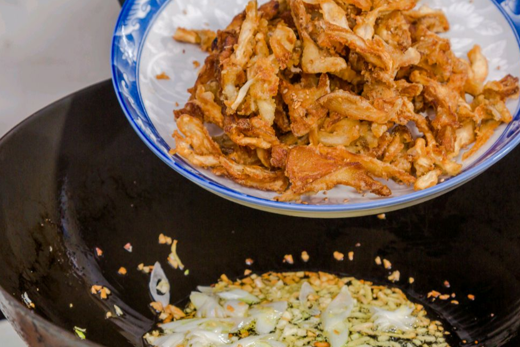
<question>What's the actual width across the white scallion piece at (160, 285)? Answer in cm.</question>
<answer>around 1.1 centimeters</answer>
<question>What is the length of the golden fried mushroom strip at (217, 160) at its widest or tallest, whichever is longer? Answer in cm.</question>
<answer>around 5.4 centimeters</answer>
<question>Looking at this photo, what's the depth of the golden fried mushroom strip at (217, 160)? Answer in cm.</question>
<answer>around 40.4 centimeters</answer>
<question>Let me know the depth of the white scallion piece at (160, 285). Answer in cm.</question>
<answer>around 50.5 centimeters</answer>
